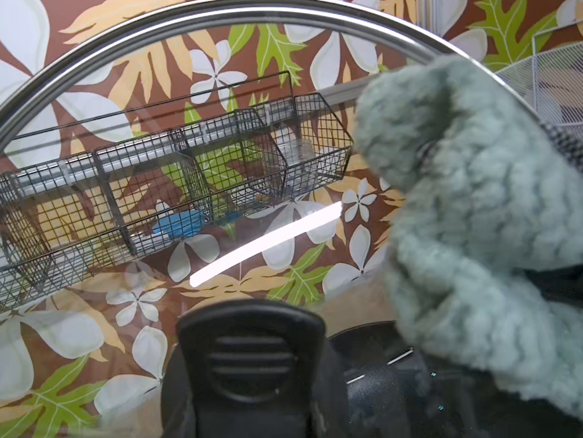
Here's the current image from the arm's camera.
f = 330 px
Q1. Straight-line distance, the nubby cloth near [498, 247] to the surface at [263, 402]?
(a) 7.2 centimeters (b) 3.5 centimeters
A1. a

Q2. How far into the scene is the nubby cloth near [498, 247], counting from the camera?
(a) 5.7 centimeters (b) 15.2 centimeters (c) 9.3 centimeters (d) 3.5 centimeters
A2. c

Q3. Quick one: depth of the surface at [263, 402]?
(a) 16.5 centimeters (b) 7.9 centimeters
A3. b

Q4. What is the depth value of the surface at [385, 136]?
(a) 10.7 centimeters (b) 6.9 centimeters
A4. a

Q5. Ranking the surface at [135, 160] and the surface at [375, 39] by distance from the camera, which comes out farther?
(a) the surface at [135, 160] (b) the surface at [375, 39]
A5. a

